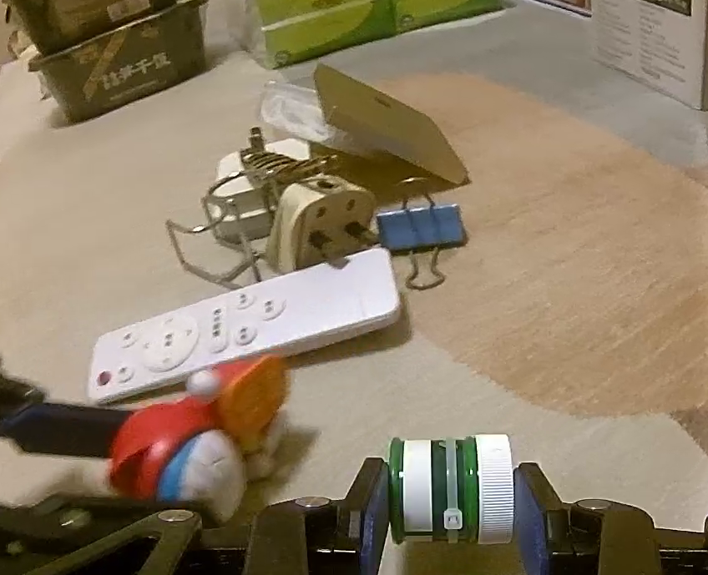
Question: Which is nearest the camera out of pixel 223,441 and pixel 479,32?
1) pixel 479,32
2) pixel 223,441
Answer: 2)

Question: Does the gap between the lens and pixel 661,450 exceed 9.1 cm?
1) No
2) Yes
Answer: 2)

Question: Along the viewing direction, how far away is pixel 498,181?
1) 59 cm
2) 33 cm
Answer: 2)

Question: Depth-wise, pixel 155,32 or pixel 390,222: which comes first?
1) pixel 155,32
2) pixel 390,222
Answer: 2)

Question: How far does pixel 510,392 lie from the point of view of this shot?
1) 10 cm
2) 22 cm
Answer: 2)

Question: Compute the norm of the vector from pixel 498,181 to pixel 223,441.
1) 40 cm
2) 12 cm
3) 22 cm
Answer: 3)

